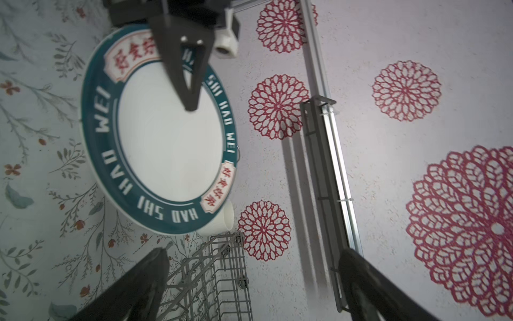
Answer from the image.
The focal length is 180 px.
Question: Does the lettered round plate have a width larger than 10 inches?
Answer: No

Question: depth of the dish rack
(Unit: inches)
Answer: 19.4 inches

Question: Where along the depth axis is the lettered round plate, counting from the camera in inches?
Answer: 7.1 inches

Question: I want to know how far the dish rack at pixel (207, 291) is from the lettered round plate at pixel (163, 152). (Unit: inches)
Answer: 18.5 inches

